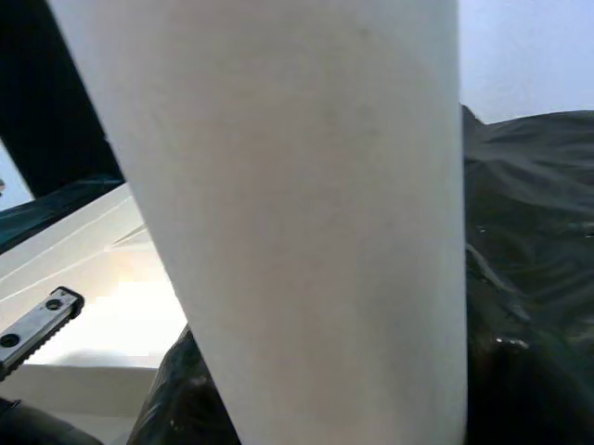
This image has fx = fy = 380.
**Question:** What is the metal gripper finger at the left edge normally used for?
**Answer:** Gripping and holding objects

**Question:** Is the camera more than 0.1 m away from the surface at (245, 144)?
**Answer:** No

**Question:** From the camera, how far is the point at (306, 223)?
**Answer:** 0.057 m

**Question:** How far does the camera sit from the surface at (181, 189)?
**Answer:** 0.056 m

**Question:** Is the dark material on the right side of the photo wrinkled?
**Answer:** Yes, it has visible folds and creases.

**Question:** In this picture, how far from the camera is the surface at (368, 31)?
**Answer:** 0.048 m

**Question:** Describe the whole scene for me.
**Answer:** A pale, smooth object with straight, tapering sides fills the middle of the view, very close to the camera. Dark, wrinkled material lies behind it and to the right. On the left there is a brightly lit white surface with raised edges, and part of a gripper reaches in from the edge.

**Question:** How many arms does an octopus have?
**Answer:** An octopus has eight arms.

